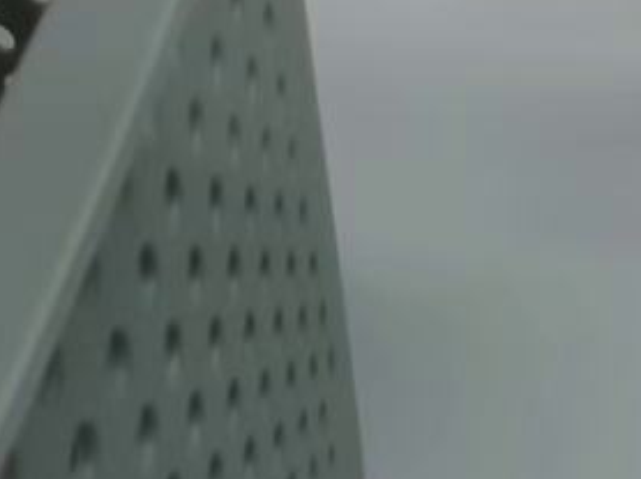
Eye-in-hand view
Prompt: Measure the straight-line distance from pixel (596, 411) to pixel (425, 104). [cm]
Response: I get 9.8cm.

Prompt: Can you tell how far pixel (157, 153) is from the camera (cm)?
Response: That's 12.5cm.

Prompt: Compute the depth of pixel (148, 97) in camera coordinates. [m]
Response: Somewhere near 0.099m.

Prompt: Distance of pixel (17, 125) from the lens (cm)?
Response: Looks like 9.5cm.

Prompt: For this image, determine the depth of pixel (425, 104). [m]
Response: Its depth is about 0.332m.

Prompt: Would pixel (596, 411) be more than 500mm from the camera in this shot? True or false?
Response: false

